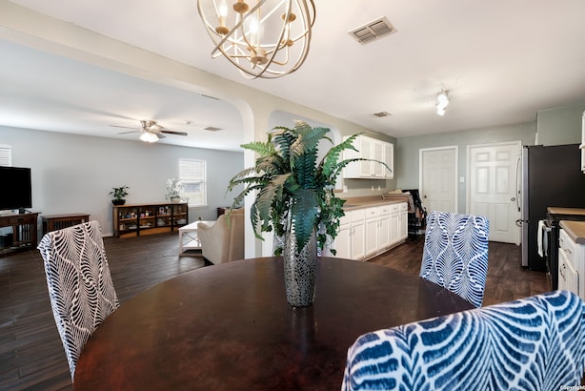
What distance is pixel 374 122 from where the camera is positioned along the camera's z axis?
483 centimetres

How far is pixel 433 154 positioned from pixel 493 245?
7.24 ft

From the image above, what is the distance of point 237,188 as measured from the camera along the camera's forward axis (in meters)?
8.62

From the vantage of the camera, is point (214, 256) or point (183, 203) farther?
point (183, 203)

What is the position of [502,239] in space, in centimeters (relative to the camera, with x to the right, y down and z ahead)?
(418, 88, 518)

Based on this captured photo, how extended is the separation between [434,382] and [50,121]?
6.48 metres

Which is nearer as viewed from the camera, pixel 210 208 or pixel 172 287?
pixel 172 287

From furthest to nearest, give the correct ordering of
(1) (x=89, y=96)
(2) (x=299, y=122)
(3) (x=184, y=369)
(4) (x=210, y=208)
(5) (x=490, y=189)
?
(4) (x=210, y=208), (5) (x=490, y=189), (1) (x=89, y=96), (2) (x=299, y=122), (3) (x=184, y=369)

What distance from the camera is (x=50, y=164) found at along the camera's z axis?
18.4ft

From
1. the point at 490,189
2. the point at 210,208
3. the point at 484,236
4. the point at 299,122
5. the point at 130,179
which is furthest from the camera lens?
the point at 210,208

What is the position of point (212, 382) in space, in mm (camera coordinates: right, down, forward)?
(-178, 420, 595)

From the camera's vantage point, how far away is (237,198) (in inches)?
39.9

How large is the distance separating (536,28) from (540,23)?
0.19ft

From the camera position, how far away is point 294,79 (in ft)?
9.35

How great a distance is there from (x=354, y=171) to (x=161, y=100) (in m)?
3.28

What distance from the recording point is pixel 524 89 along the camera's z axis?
3.13 m

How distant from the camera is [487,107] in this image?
3880 millimetres

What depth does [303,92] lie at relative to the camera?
325 cm

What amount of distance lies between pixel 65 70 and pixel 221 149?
18.4ft

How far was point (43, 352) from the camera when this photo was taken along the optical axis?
193 centimetres

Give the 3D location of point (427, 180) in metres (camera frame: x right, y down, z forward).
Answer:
(3.10, -0.34, 5.99)

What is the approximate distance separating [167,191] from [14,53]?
17.0 ft
